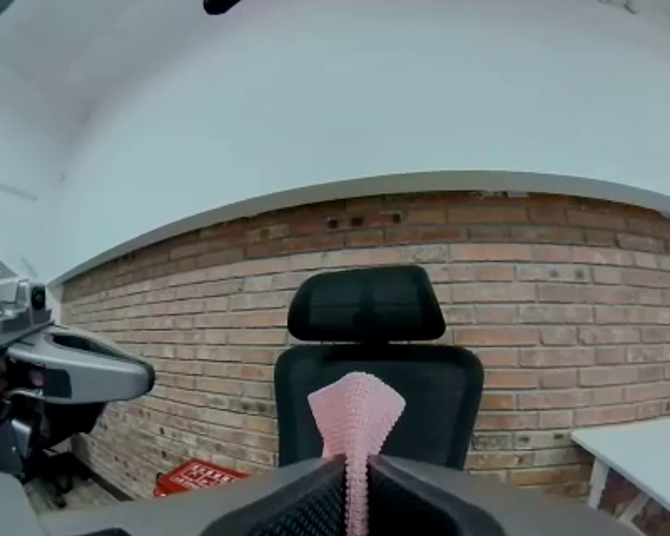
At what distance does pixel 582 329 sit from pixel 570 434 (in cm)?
30.6

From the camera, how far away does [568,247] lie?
57.6cm

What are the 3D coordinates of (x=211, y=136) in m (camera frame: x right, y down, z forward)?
(-0.475, -0.526, 0.931)

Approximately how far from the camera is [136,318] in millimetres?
1091

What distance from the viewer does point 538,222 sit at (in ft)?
2.05

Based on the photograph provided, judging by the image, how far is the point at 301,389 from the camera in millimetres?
613

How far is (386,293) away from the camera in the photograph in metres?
0.55

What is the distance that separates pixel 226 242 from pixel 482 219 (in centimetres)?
88.4

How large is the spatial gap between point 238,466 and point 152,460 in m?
0.60

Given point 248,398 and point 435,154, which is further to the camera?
point 248,398

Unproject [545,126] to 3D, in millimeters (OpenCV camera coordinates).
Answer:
(561, -431, 555)

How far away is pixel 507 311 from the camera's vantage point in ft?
1.95

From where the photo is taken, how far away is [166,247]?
1.10 metres

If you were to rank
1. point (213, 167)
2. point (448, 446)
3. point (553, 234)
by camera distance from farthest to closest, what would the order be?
point (213, 167), point (553, 234), point (448, 446)

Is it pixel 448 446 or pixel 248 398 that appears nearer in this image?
pixel 448 446

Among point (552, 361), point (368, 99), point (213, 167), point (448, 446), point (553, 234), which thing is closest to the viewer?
point (448, 446)

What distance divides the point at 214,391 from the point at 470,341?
894 millimetres

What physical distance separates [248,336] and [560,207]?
1086mm

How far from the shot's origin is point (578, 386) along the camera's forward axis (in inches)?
18.32

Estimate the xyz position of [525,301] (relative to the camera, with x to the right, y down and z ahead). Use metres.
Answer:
(0.518, 0.069, 0.583)

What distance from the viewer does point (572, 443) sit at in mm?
420

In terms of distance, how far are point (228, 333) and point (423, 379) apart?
687 mm
